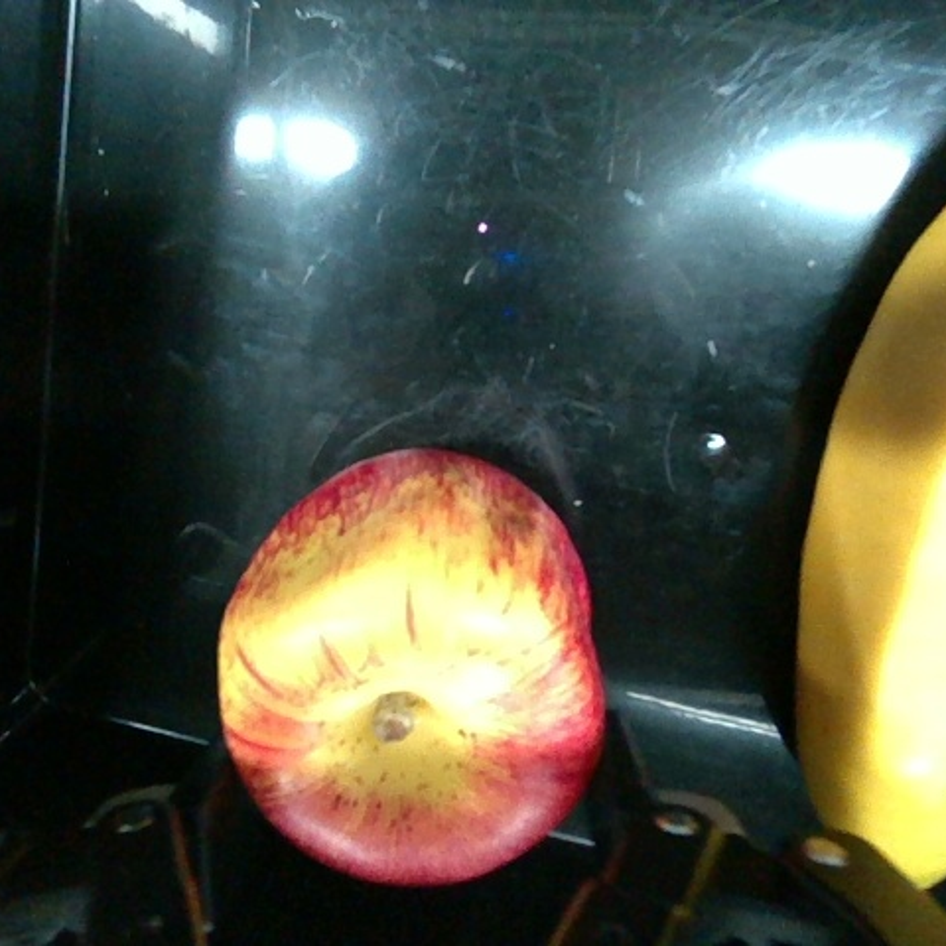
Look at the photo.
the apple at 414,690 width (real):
6.1 cm
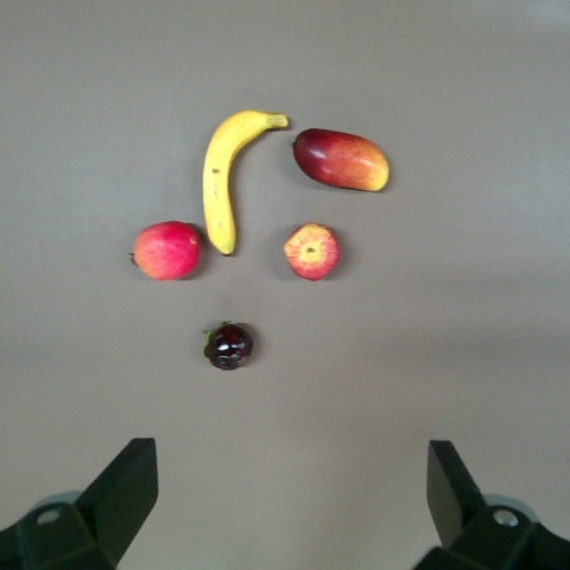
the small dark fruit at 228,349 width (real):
5.9 cm
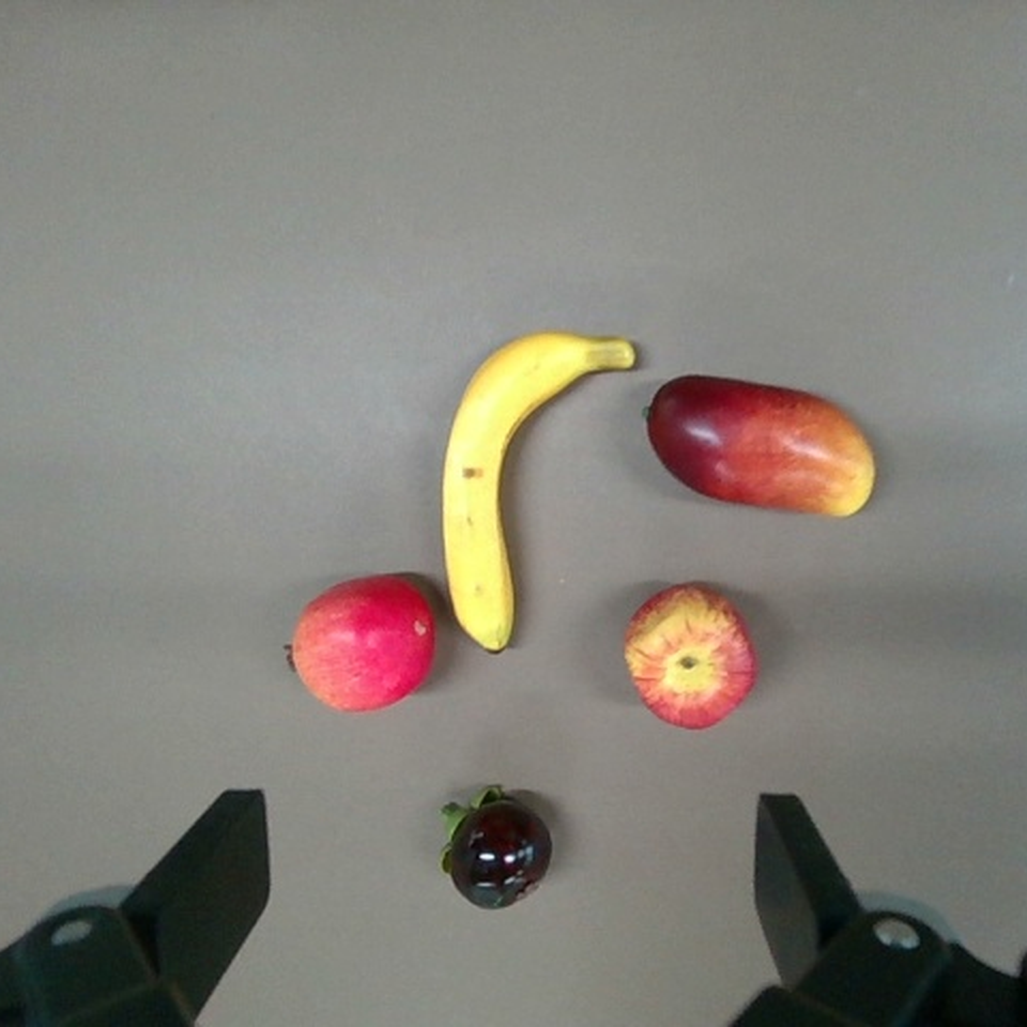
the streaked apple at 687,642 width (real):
6.4 cm
